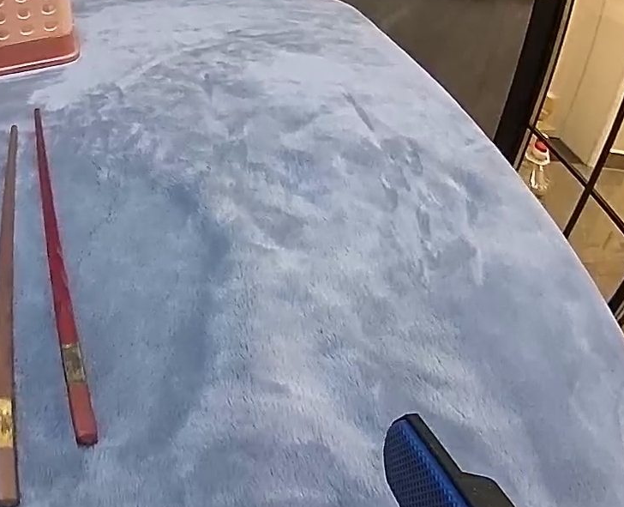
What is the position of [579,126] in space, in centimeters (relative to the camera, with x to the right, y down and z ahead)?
(127.8, -57.8, 220.5)

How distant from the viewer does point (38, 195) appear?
24.4 centimetres

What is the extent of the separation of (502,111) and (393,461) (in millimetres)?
1185

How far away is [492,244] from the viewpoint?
0.271 m

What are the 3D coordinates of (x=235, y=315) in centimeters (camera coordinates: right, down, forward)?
(-3.0, 2.4, 20.5)

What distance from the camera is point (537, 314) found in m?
0.239

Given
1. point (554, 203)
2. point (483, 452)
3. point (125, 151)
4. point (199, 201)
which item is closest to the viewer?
point (483, 452)

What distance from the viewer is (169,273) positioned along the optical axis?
0.217 metres

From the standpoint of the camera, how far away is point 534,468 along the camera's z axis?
17.8 cm

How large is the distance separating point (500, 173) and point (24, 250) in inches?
11.12

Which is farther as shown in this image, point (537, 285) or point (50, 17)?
point (50, 17)

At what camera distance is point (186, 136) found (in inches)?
11.81

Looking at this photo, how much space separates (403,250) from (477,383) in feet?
0.252

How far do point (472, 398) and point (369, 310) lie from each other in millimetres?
57

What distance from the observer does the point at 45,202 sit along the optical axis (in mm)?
238

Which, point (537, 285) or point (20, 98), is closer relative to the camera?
point (537, 285)

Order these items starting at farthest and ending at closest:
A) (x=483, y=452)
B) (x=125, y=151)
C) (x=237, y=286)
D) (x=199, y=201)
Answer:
(x=125, y=151) > (x=199, y=201) > (x=237, y=286) > (x=483, y=452)

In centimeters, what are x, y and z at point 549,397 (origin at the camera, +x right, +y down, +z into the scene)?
(10.4, 5.7, 20.4)

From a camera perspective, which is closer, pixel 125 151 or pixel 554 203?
pixel 125 151

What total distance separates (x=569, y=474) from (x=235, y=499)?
0.424ft

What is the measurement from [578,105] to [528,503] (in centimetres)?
248.6

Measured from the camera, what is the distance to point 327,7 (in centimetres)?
56.1

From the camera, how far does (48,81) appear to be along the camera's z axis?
0.342m
